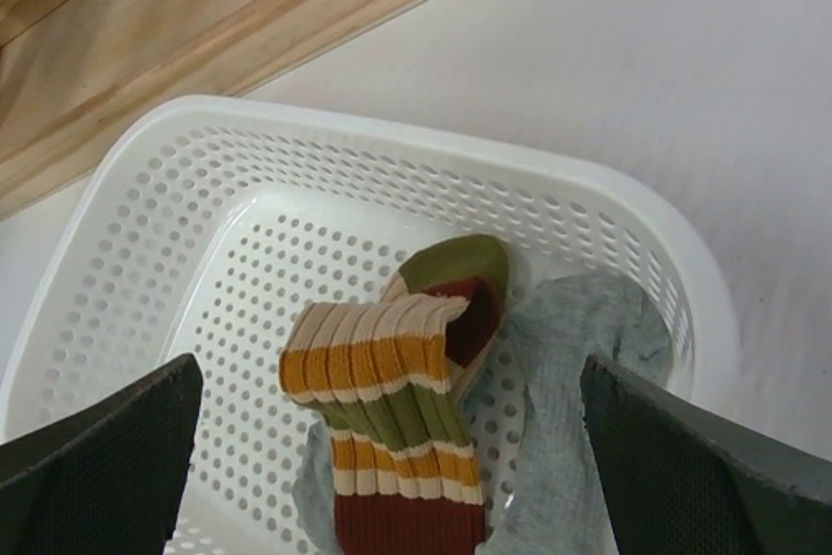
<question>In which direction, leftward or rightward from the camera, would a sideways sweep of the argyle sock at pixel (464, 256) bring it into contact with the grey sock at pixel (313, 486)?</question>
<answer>Leftward.</answer>
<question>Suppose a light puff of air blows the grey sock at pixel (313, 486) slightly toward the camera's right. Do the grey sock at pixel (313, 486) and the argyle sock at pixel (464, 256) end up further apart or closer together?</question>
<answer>Closer together.</answer>
